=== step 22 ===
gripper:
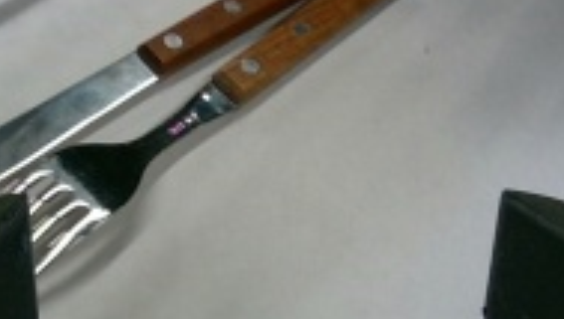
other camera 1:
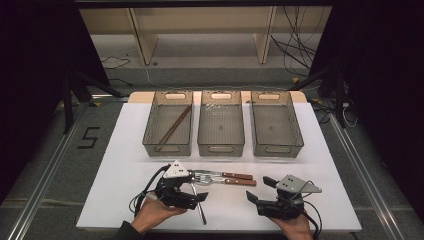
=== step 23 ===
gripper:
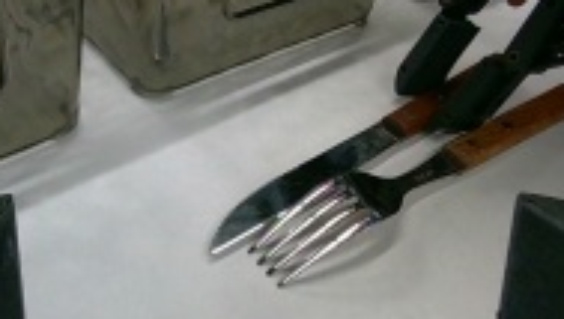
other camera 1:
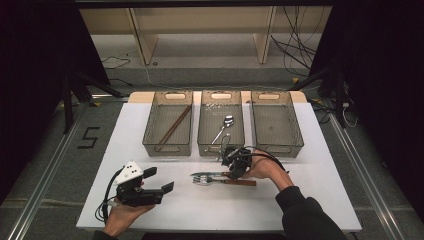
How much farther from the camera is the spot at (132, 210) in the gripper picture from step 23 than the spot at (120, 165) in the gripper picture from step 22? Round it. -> 2 in.
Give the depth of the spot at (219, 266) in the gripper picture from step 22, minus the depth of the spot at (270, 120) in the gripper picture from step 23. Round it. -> -4 in.
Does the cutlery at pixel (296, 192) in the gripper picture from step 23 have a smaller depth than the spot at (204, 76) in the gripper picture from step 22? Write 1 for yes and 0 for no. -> 0
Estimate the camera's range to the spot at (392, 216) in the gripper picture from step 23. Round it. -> 10 in.
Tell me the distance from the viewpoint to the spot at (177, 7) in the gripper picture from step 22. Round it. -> 9 in.
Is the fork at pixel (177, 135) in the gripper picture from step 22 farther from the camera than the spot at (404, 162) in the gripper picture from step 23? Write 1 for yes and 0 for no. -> 0
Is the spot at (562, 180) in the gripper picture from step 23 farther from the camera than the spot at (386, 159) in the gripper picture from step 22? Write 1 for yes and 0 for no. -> 1
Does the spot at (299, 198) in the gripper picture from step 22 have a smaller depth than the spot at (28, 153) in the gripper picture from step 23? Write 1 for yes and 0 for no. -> 1
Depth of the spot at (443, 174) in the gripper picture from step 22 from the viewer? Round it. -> 9 in.
